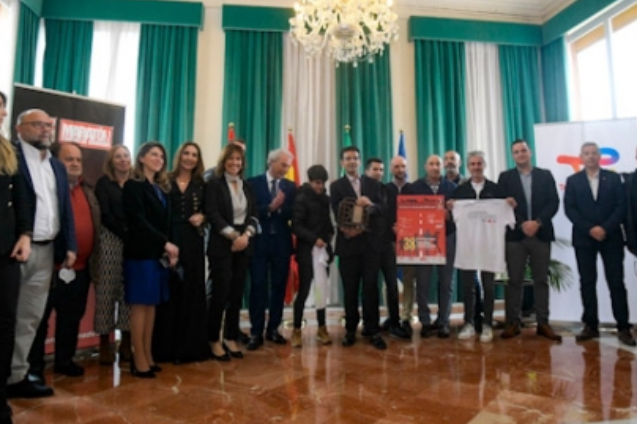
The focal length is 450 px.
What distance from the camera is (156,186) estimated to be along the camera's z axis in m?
2.91

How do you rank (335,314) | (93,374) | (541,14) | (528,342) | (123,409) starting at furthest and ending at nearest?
(541,14), (335,314), (528,342), (93,374), (123,409)

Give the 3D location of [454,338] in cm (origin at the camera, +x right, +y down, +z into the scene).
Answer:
(114, 104, 376)

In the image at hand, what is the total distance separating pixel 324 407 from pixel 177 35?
5038 millimetres

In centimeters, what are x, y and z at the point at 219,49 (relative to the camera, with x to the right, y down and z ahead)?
(-129, -215, 585)

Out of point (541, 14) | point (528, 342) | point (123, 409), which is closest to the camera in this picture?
point (123, 409)

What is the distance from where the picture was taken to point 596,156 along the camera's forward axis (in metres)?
3.64

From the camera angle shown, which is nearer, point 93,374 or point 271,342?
point 93,374

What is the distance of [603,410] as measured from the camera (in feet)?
7.05

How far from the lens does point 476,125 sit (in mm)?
6076

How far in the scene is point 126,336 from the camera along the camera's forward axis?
3219 mm

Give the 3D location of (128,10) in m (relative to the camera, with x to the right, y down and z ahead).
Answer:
(-2.38, -2.55, 5.62)

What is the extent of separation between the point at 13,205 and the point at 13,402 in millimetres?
1075

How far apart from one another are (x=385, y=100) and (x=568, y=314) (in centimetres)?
331

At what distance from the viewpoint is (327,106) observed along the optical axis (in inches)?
231

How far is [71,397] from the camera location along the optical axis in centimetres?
251

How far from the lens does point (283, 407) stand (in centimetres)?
229

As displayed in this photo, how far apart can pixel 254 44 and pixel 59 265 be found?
3.96m

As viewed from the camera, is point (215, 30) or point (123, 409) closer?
point (123, 409)

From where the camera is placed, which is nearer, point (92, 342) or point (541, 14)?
point (92, 342)

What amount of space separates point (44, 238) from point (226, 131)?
138 inches

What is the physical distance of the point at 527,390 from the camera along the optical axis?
2457mm

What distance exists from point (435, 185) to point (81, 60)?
460cm
